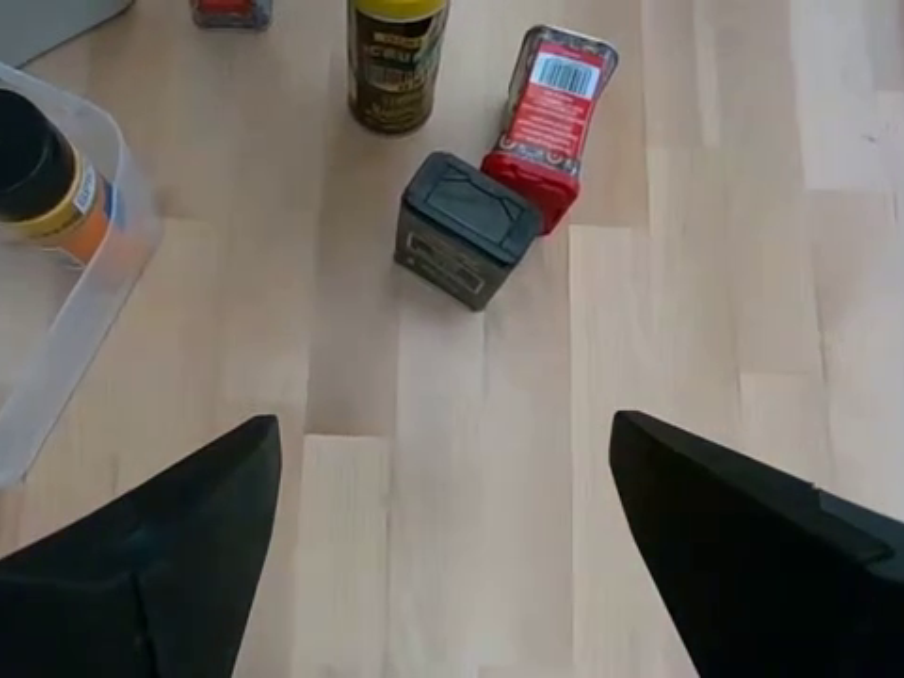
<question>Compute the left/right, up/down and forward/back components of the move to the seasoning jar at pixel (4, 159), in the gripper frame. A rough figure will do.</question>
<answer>15 centimeters to the left, 4 centimeters up, 14 centimeters forward.</answer>
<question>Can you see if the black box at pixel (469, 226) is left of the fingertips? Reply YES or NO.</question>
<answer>NO.</answer>
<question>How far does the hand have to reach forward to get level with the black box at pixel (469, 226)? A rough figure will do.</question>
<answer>About 16 centimeters.</answer>
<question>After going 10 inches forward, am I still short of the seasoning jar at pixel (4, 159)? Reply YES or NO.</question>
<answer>NO.</answer>
